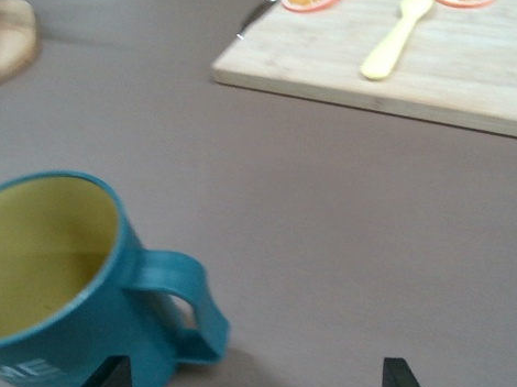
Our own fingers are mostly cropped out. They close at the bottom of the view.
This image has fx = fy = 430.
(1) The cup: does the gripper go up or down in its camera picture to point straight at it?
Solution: up
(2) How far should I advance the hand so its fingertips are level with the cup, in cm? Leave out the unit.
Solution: 6.1
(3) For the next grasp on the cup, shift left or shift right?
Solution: left
